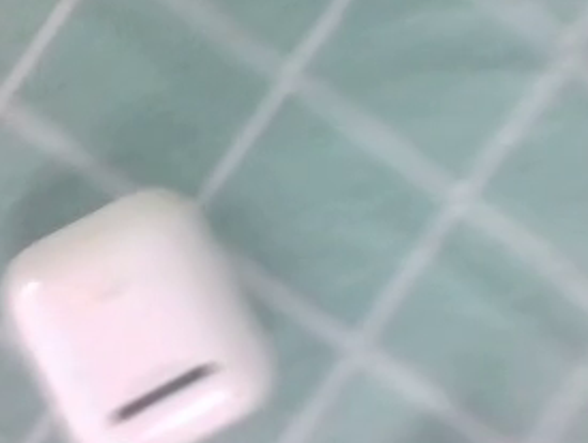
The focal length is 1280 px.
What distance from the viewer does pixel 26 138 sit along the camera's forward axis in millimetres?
346

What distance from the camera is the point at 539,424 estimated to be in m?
0.373

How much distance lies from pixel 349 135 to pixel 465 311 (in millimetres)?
61

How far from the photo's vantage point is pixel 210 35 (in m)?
0.348

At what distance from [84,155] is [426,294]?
0.340 feet

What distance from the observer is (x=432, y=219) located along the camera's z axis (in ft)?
1.190

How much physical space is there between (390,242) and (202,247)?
66 mm

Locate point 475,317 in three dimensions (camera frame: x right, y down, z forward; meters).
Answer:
(0.052, 0.027, 0.369)

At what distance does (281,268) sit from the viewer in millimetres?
357

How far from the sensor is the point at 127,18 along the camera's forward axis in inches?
13.62

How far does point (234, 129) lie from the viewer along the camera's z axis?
13.88 inches

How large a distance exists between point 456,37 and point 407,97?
2.1 cm

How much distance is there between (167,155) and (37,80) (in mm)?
40

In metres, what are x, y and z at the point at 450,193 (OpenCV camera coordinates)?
(0.044, -0.008, 0.362)

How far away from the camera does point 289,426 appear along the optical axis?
361 mm

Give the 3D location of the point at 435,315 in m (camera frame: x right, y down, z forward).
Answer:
(0.040, 0.027, 0.367)

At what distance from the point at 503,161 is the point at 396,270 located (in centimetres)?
4.3

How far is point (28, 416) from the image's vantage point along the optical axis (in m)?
0.349
